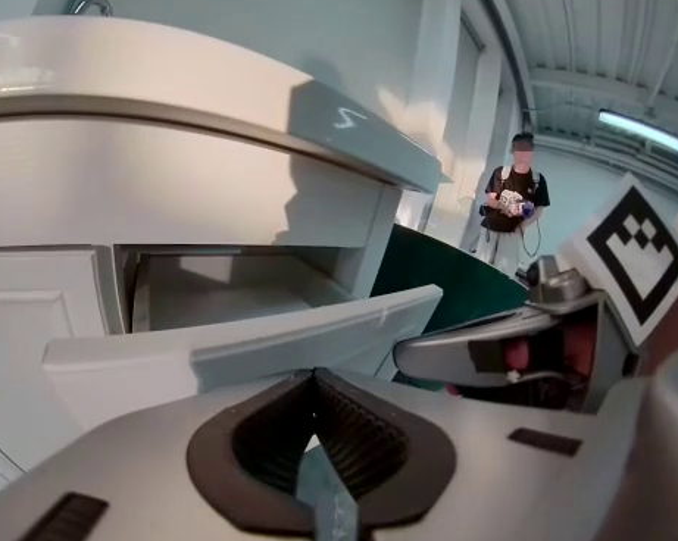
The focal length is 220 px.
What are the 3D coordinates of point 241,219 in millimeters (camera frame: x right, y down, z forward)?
(-81, -43, 173)

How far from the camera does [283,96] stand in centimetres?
11.9

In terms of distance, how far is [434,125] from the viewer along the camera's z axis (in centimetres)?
104.5

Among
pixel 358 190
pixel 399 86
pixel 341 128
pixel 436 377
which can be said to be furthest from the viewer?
pixel 399 86

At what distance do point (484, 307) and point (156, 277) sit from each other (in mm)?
540

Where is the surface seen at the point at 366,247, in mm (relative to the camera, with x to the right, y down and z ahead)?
(38, -31, 301)

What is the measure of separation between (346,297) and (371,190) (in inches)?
5.90

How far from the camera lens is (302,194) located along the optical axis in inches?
7.94

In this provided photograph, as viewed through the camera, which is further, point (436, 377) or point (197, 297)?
point (197, 297)

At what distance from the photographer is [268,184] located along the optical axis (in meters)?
0.175

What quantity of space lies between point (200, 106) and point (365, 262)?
0.849 feet

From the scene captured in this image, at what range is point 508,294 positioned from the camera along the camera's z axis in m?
0.370

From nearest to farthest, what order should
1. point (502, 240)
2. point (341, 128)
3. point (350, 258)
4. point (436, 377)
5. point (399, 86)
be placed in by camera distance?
1. point (436, 377)
2. point (341, 128)
3. point (350, 258)
4. point (399, 86)
5. point (502, 240)

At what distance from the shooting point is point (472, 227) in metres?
1.802

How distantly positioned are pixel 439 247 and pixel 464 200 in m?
1.721

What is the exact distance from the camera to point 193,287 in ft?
0.852

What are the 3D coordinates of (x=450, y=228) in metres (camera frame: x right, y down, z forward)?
(0.997, -0.367, 1.878)

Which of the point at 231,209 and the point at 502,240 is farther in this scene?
the point at 502,240

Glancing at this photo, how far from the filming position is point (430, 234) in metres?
1.973

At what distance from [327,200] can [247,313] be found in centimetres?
17.0

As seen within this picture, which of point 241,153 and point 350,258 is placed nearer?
point 241,153

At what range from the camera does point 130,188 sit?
0.105m

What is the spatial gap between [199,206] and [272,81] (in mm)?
103
